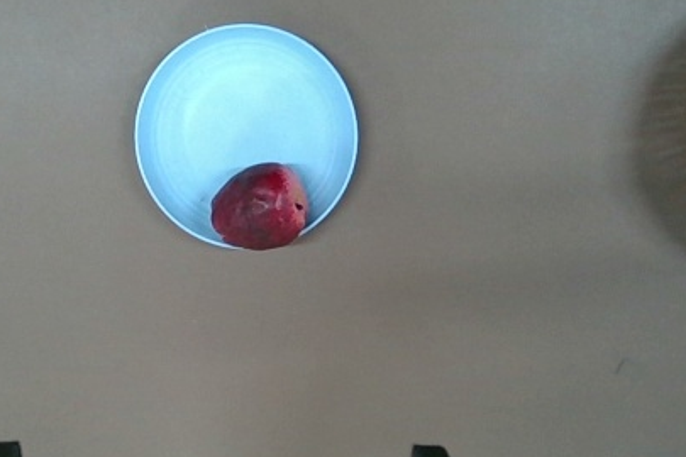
Which vertical direction in the image is the apple from the blue plate located at (x=234, y=102)? Answer up or down.
Answer: down
Is the apple narrow enough for fingers limited to a 0.1 m opening? Yes or no?
Answer: Yes.
Would the blue plate located at (x=234, y=102) need to be nudged right or left to be horizontally centred in the image?
Answer: right
